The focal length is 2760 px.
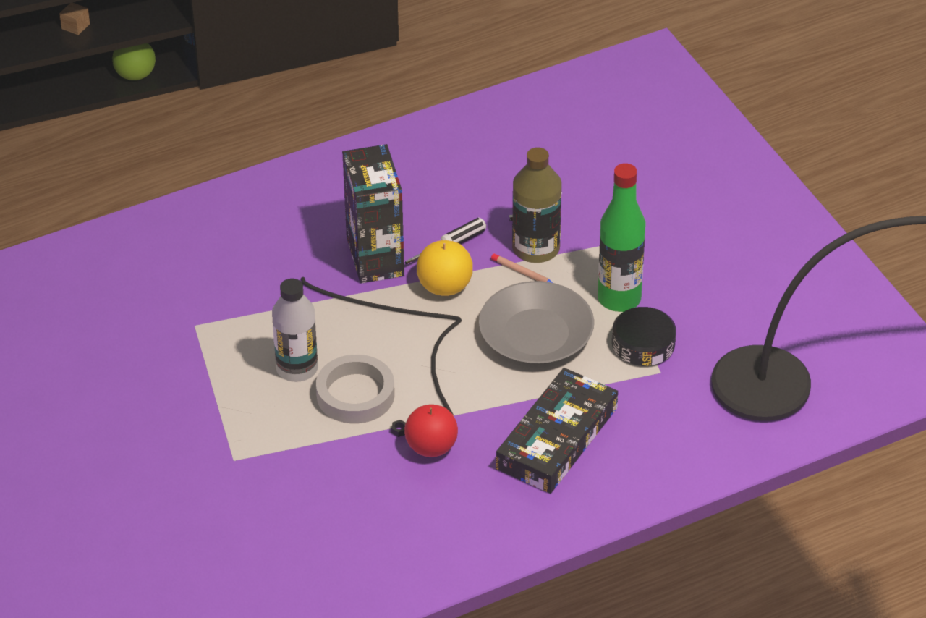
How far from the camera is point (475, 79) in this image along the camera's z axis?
5.466 metres

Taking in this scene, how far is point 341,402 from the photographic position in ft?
11.817

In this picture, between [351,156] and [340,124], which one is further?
[340,124]

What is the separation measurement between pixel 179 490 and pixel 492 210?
2.164 feet

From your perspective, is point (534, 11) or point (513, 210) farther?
point (534, 11)

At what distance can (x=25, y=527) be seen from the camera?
3486 millimetres

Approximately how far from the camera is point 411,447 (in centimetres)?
354.7

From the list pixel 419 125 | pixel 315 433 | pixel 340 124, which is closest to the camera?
pixel 315 433

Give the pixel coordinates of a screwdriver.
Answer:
(461,234)

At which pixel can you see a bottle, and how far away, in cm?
(294, 333), 359.7 cm

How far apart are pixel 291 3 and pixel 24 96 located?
556 millimetres

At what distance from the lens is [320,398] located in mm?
3611

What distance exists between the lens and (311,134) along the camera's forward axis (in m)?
5.353

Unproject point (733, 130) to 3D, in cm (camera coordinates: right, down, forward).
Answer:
(39.3, -25.9, 401.2)

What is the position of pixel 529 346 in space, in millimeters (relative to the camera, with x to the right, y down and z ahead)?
(90, 50, 3700)

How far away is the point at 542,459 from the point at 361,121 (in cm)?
196.8

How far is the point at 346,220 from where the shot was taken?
382.0cm

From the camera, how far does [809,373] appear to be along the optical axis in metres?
3.649

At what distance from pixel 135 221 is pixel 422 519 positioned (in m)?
0.687
